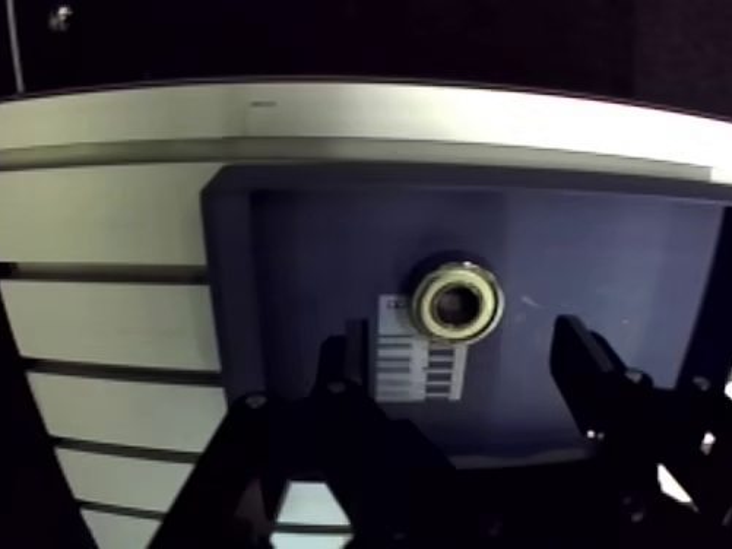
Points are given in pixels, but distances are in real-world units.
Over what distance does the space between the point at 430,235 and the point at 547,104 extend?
0.064 meters

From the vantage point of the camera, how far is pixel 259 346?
0.193 metres

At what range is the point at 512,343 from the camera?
0.220 metres

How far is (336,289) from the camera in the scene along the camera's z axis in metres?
0.209

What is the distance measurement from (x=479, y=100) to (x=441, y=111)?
14 mm

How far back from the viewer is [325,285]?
208mm

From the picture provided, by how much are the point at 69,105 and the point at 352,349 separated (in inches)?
5.53

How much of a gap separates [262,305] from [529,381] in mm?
116

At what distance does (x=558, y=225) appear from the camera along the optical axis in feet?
0.653

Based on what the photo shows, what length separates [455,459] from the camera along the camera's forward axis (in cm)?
24.3

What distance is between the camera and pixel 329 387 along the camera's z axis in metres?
0.130

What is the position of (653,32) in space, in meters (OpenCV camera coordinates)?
(0.107, -0.090, 0.175)

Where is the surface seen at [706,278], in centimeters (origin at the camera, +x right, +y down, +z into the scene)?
(14.6, 0.1, 20.8)

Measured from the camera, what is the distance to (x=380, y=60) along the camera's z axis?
0.183m

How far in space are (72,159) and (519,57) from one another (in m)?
0.174

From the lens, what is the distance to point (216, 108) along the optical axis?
0.611 feet

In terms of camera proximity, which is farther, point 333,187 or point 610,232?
point 610,232

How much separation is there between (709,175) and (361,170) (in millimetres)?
144

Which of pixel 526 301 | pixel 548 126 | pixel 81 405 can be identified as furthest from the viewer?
pixel 81 405

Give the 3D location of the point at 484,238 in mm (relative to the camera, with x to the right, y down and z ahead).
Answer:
(43, -13, 201)

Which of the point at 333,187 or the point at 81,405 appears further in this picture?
the point at 81,405

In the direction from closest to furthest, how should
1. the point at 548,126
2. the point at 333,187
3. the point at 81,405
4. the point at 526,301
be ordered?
the point at 333,187 < the point at 548,126 < the point at 526,301 < the point at 81,405

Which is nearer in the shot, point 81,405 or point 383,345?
point 383,345
